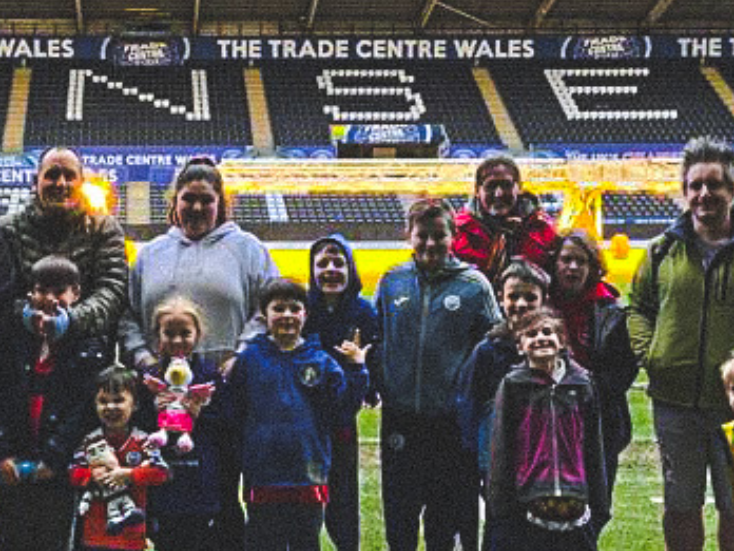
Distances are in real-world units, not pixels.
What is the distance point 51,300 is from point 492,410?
1579mm

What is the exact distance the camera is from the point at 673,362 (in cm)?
471

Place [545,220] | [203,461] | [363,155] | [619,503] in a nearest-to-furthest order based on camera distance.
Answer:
[203,461], [545,220], [619,503], [363,155]

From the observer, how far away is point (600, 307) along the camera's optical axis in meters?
4.96

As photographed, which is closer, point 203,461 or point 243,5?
point 203,461

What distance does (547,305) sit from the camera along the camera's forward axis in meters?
4.80

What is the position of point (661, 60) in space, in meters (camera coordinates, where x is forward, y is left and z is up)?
(42.53, -9.62, 7.15)

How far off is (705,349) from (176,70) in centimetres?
3633

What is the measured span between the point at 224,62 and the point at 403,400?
120 feet

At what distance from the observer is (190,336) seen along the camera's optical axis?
428cm

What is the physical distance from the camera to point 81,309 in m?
4.21

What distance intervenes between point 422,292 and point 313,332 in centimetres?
46

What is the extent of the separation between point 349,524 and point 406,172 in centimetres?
2179

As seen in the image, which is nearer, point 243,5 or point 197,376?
point 197,376

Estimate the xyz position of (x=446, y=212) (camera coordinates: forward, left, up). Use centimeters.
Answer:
(476, -29, 24)

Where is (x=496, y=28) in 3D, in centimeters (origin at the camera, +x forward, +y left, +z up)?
(4159, -419, 818)

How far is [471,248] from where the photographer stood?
17.0ft

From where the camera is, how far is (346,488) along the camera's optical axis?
4.70 meters

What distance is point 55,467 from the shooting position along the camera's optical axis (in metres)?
4.20

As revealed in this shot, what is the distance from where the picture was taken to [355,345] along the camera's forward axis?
4.68 m

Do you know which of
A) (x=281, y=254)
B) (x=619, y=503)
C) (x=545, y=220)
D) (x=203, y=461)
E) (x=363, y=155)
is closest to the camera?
(x=203, y=461)

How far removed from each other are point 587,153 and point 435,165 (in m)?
12.3

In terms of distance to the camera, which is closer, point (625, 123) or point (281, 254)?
point (281, 254)
